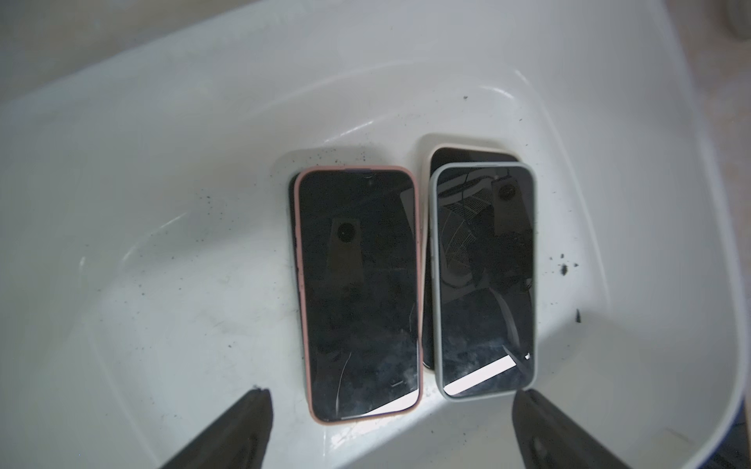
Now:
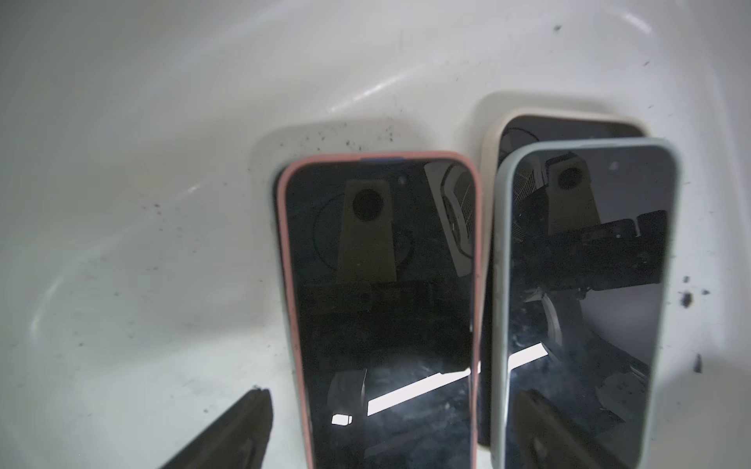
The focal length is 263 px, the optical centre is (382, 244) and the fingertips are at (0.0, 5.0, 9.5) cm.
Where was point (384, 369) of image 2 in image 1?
[359, 308]
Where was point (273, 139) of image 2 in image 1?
[287, 157]
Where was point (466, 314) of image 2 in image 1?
[412, 271]
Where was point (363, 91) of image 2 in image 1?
[346, 130]
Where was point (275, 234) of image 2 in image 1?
[289, 215]
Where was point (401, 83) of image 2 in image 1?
[371, 126]
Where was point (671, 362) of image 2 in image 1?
[558, 315]
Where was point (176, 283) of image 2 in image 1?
[216, 251]
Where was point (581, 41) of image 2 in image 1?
[479, 105]
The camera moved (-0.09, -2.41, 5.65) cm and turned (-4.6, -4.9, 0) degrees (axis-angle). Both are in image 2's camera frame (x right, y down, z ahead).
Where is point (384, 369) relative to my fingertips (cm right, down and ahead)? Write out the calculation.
Match in image 1: (359, 308)
Lens distortion: small
Corrected for the turn = (359, 308) rotated by (4.6, 4.9, 0) degrees = (382, 286)
Parallax in y = 286 − 369 = -83 px
Pixels from centre = 286 − 244 = 42 px
Depth = (focal length × move down − pixels from centre × move ahead) / parallax = (263 × (-2.41) − 42 × 5.65) / (-83) = (-633.83 − 237.3) / (-83) = -871.13 / (-83) = 10.5 cm
Right of the camera ≈ 0.1 cm
Down from the camera ≈ 4.7 cm
From the fingertips = (right, down, depth) − fingertips = (0.1, 4.7, 10.5) − (0.0, 5.0, 9.5) = (0.1, -0.3, 1.0) cm
If I closed now, would that point be between the fingertips? maybe
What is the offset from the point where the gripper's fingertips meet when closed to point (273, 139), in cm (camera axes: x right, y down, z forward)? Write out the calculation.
Match in image 1: (287, 157)
Lens distortion: small
Corrected for the turn = (287, 157) rotated by (4.6, 4.9, 0) degrees = (309, 136)
Parallax in x = 309 − 273 = 36 px
Pixels from centre = 309 − 382 = -73 px
Depth = (focal length × move right − pixels from centre × move ahead) / parallax = (263 × (-0.09) − (-73) × 5.65) / 36 = (-23.67 − (-412.45)) / 36 = 388.78 / 36 = 10.8 cm
Right of the camera ≈ -4.5 cm
Down from the camera ≈ -4.1 cm
From the fingertips = (right, down, depth) − fingertips = (-4.5, -4.1, 10.8) − (0.0, 5.0, 9.5) = (-4.5, -9.1, 1.3) cm
If I closed now, would that point be between the fingertips? no
